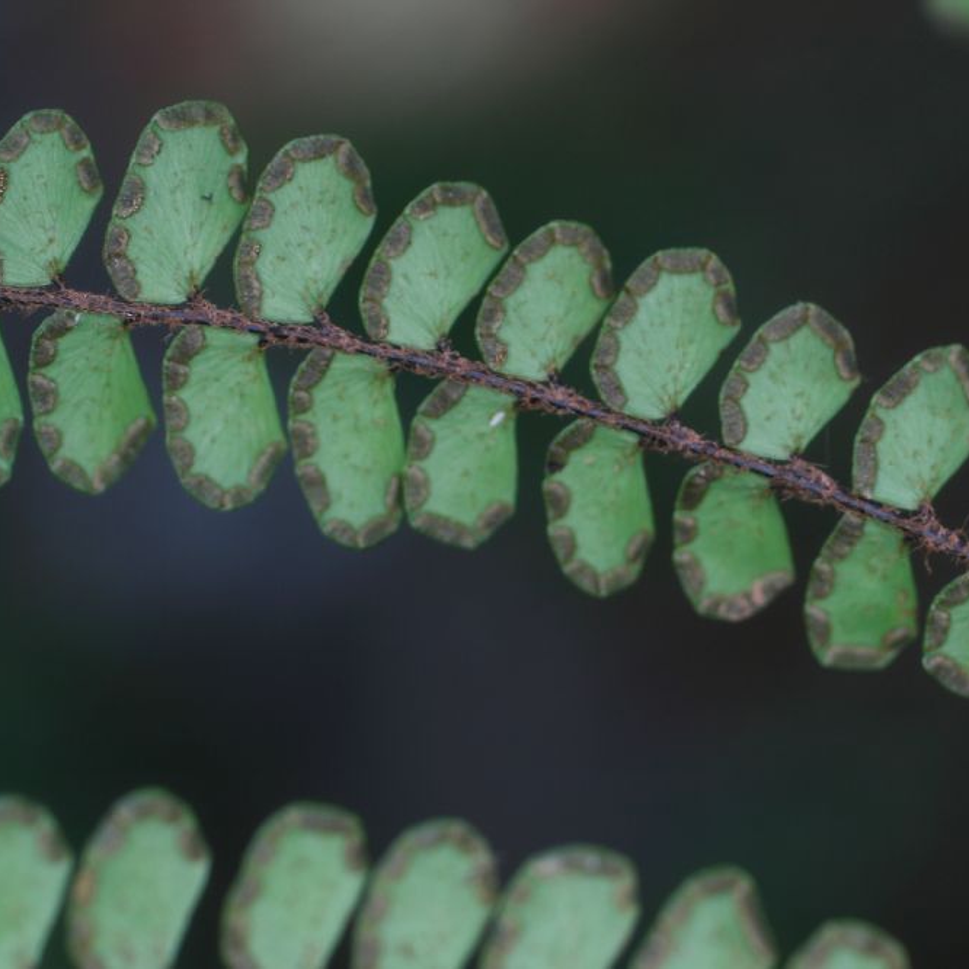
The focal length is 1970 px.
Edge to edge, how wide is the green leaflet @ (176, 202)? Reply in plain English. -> Roughly 0.3in.
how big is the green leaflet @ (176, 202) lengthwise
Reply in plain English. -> Somewhere around 0.5in.
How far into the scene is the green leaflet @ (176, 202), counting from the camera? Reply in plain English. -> Approximately 4.8in.
